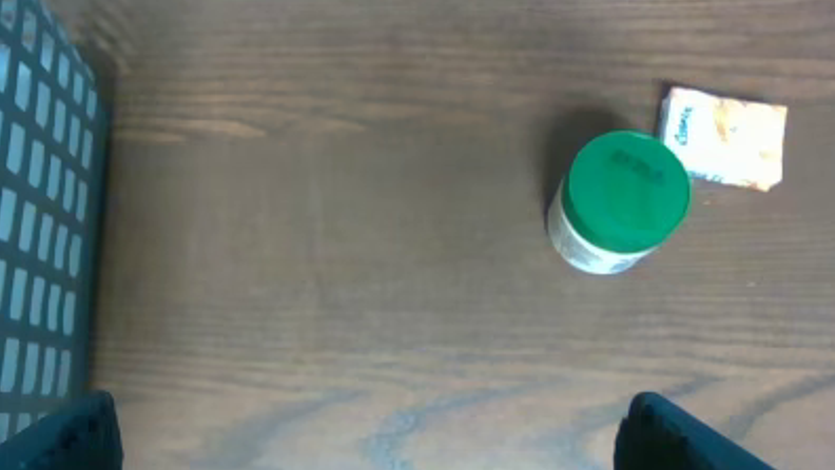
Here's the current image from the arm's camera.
In the pointing direction, the distance still to close between the jaws and the green-lidded jar at (623, 197) is 26.1 cm.
The side-to-side move that centers the gripper on the green-lidded jar at (623, 197) is 14.1 cm to the right.
